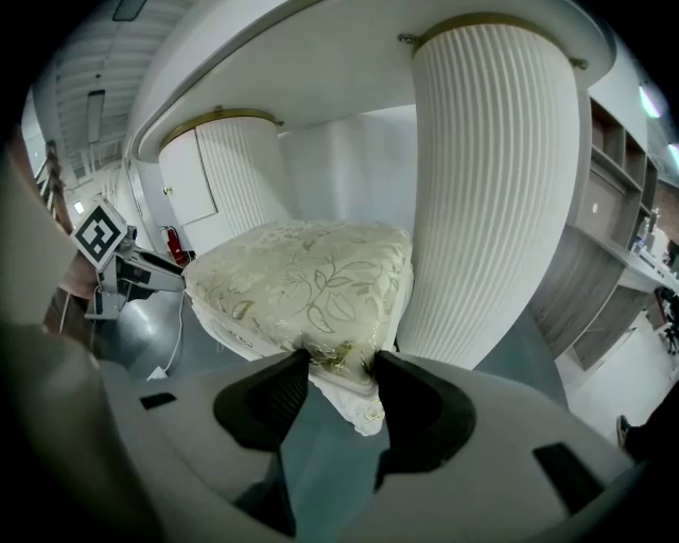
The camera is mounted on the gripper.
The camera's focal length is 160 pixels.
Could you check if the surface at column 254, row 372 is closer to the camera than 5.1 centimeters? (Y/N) N
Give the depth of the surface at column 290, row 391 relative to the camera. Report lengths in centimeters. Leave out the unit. 7
